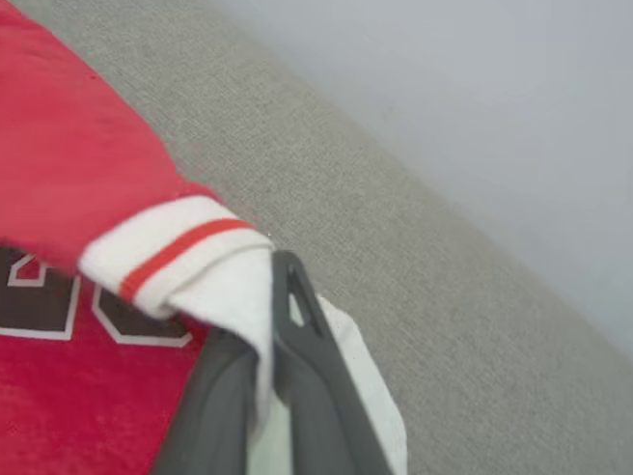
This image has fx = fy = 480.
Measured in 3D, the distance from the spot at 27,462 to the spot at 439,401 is 7.4 inches.
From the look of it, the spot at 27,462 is 5.4 inches from the camera.
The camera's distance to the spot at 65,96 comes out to 6.4 inches.
